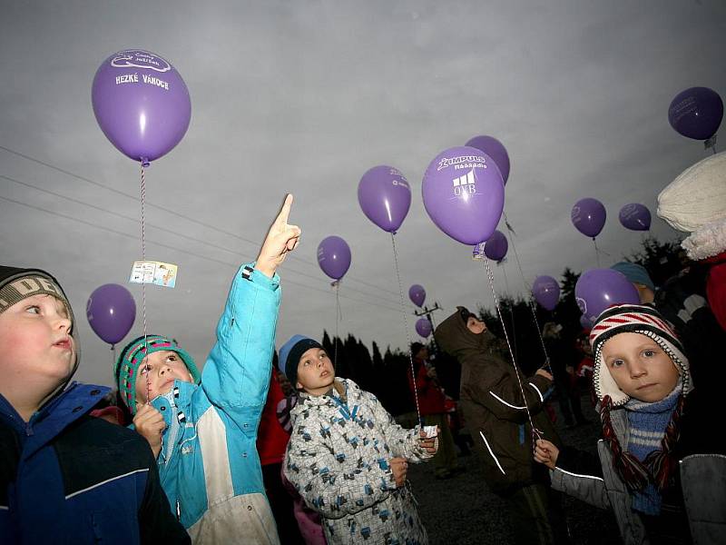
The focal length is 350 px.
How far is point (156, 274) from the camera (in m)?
2.232
